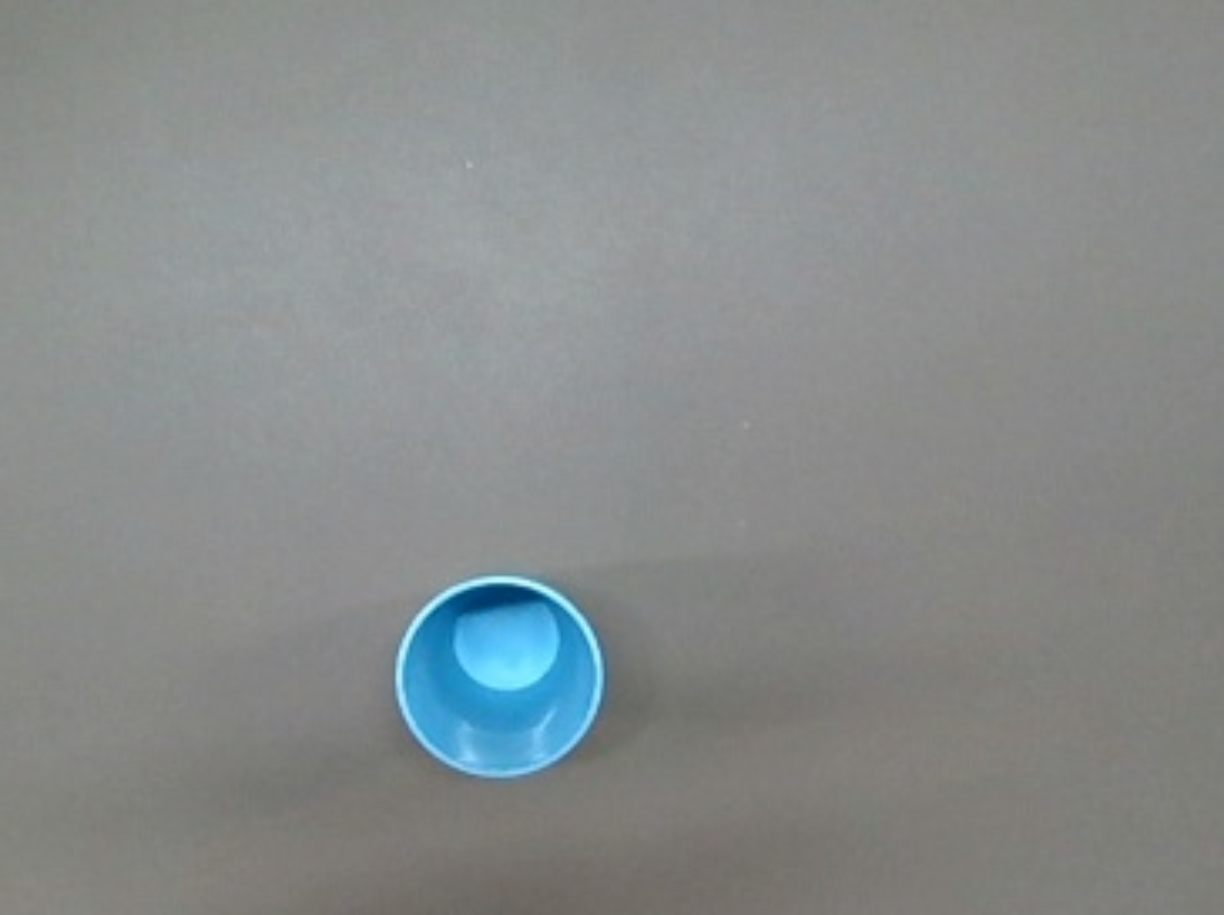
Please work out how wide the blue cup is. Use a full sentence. Measured across, the blue cup comes to 8.7 cm.
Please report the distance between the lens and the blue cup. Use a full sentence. In this image, the depth of the blue cup is roughly 58.3 cm.
